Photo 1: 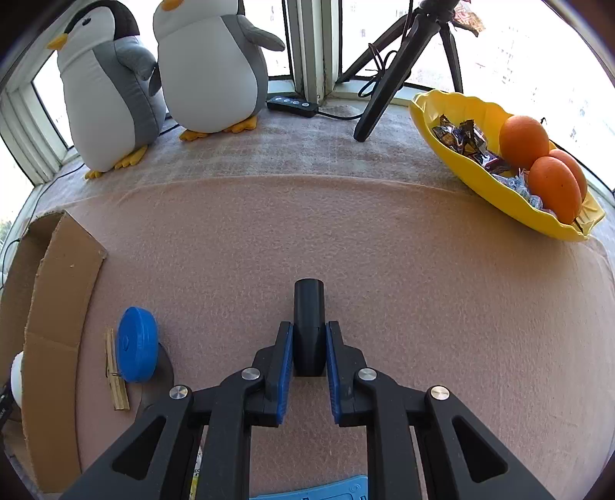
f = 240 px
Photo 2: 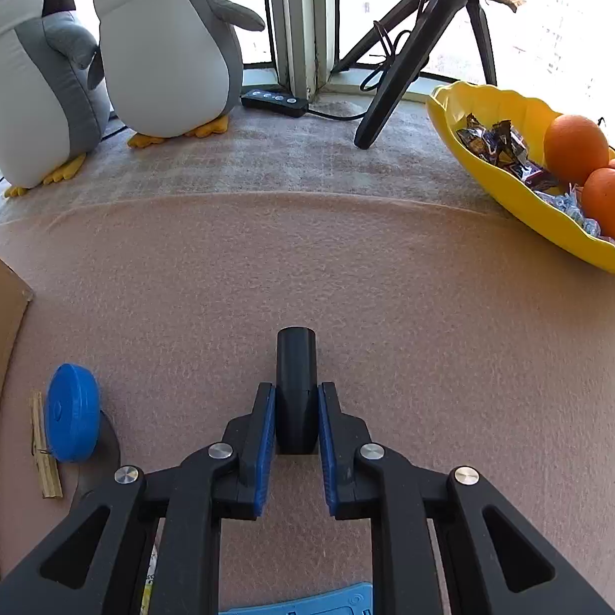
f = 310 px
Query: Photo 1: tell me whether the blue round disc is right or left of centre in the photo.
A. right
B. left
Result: B
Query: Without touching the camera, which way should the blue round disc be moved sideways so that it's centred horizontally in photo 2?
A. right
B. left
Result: A
